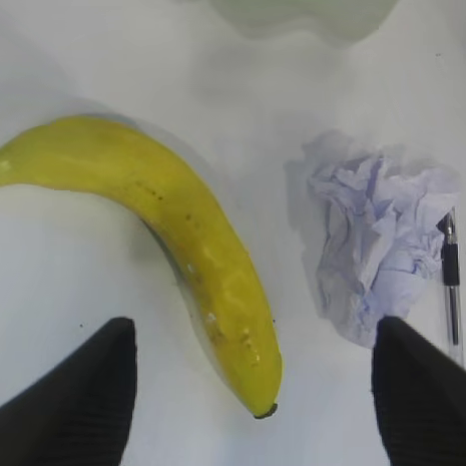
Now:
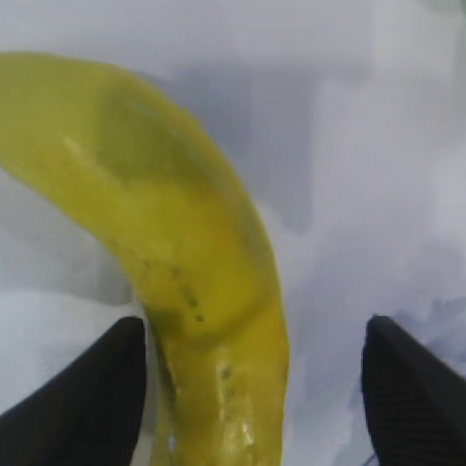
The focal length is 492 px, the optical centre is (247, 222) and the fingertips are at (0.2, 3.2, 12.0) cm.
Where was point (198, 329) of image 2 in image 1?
[163, 204]
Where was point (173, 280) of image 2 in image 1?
[139, 187]
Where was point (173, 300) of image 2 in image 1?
[145, 197]
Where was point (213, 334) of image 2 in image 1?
[170, 202]
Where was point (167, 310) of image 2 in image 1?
[145, 203]
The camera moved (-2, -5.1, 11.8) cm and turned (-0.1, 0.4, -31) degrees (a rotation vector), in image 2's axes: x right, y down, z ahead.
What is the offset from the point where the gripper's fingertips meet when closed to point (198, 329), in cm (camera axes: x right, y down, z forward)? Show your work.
In image 1: (163, 204)
Lens distortion: small
Corrected for the turn = (163, 204) rotated by (0.1, -0.4, 31) degrees = (181, 162)
Parallax in y = 162 - 329 = -167 px
Pixels from centre = 162 - 222 = -60 px
Depth = (focal length * move down - pixels from centre * move ahead) / parallax = (492 * (-5.1) - (-60) * 11.8) / (-167) = (-2509.2 - (-708)) / (-167) = -1801.2 / (-167) = 10.8 cm
Right of the camera = (x - centre x) * depth / focal length = (198 - 247) * 10.8 / 492 = -1.1 cm
Down from the camera = (y - centre y) * depth / focal length = (329 - 222) * 10.8 / 492 = 2.3 cm
Offset = (right, down, depth) - fingertips = (-1.1, 2.3, 10.8) - (0.2, 3.2, 12.0) = (-1.3, -0.9, -1.2) cm
Between the fingers? maybe
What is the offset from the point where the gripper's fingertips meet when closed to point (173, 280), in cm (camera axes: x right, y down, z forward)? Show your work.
In image 1: (139, 187)
Lens distortion: small
Corrected for the turn = (139, 187) rotated by (0.1, -0.4, 31) degrees = (169, 135)
Parallax in y = 135 - 280 = -145 px
Pixels from centre = 135 - 222 = -87 px
Depth = (focal length * move down - pixels from centre * move ahead) / parallax = (492 * (-5.1) - (-87) * 11.8) / (-145) = (-2509.2 - (-1026.6)) / (-145) = -1482.6 / (-145) = 10.2 cm
Right of the camera = (x - centre x) * depth / focal length = (173 - 247) * 10.2 / 492 = -1.5 cm
Down from the camera = (y - centre y) * depth / focal length = (280 - 222) * 10.2 / 492 = 1.2 cm
Offset = (right, down, depth) - fingertips = (-1.5, 1.2, 10.2) - (0.2, 3.2, 12.0) = (-1.7, -2.0, -1.8) cm
Between the fingers? no
